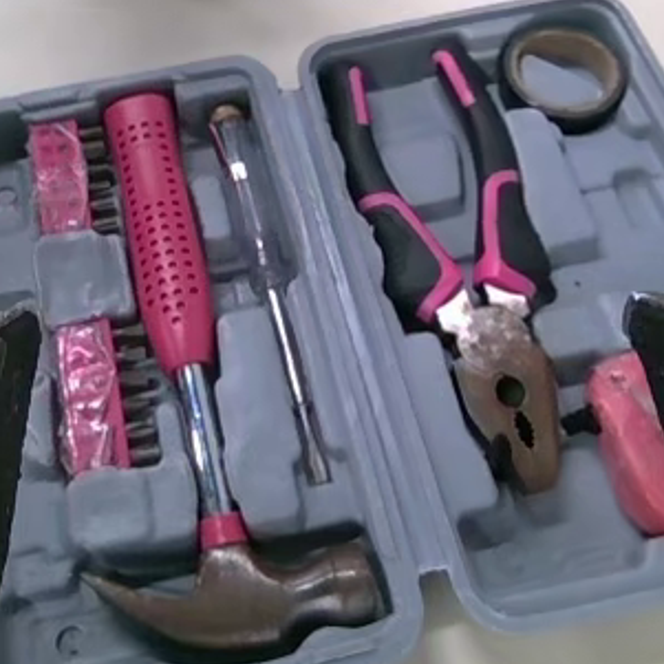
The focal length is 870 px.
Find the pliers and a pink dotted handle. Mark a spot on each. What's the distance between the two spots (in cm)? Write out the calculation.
Pliers: at (506, 376), depth ≈ 24.2 cm
Pink dotted handle: at (142, 135), depth ≈ 28.6 cm
Gap in the image plane ≈ 13.1 cm
Depth gap = 28.6 - 24.2 = 4.4 cm
Straight-line distance = sqrt(gap in the image plane^2 + depth gap^2) = sqrt(13.1^2 + 4.4^2) = 13.8 cm
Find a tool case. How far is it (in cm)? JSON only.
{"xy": [638, 210], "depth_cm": 27.1}
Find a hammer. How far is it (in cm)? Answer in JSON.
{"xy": [250, 607], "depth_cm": 21.7}
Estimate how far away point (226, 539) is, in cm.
22.6
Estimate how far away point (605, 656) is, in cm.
21.3
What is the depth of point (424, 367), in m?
0.245
